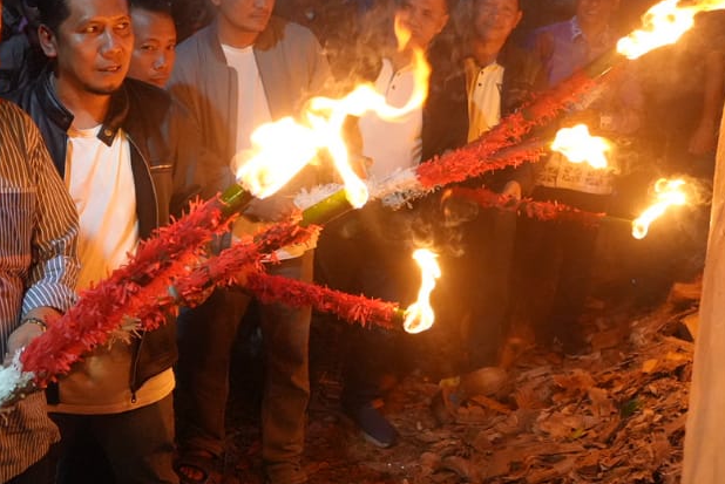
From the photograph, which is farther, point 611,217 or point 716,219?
point 611,217

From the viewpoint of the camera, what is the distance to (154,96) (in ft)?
12.2

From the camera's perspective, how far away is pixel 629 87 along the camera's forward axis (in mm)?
6108

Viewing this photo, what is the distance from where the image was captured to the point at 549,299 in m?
6.70

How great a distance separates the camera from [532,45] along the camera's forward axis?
20.3 ft

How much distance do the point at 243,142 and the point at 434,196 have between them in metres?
1.50

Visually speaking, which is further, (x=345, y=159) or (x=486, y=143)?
(x=486, y=143)

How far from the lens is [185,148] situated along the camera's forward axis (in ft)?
12.7

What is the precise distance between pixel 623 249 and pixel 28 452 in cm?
561

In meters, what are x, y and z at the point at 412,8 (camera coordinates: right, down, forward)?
(0.29, -1.39, 5.17)

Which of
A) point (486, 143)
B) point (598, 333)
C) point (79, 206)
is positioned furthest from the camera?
point (598, 333)

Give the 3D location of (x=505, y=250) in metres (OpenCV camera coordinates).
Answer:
(0.98, 0.04, 6.40)

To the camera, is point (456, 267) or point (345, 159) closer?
point (345, 159)

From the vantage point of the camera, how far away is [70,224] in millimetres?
2917

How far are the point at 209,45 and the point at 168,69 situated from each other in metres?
0.61

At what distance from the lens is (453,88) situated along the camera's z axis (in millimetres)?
5584

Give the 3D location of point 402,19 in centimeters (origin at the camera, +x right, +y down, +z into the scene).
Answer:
(24, -134, 523)

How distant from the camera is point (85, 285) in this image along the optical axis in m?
3.51

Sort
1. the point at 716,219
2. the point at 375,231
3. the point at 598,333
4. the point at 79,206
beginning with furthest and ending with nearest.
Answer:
the point at 598,333
the point at 375,231
the point at 79,206
the point at 716,219

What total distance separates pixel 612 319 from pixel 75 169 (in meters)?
4.55

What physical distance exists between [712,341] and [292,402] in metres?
3.49

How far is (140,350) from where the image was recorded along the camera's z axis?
3.42m

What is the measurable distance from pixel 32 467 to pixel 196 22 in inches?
203
